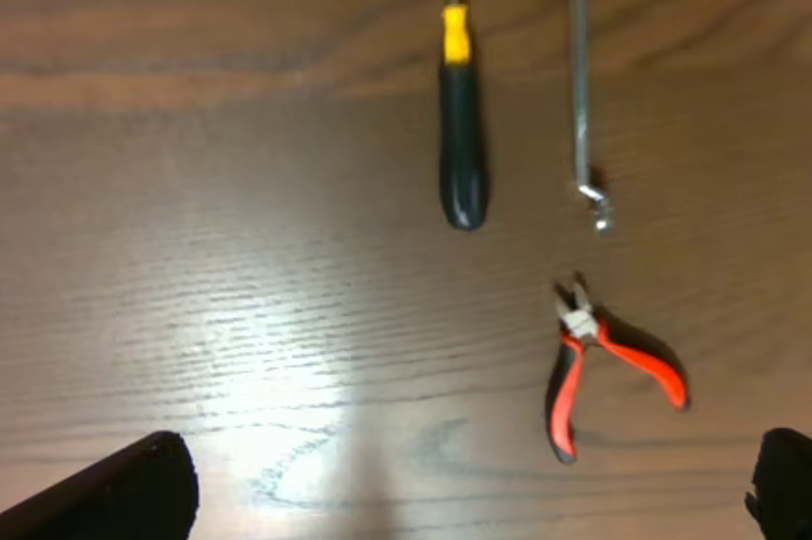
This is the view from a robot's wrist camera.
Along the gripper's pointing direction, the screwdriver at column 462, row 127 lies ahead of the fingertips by 193mm.
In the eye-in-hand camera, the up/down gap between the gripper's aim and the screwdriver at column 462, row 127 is 15mm up.
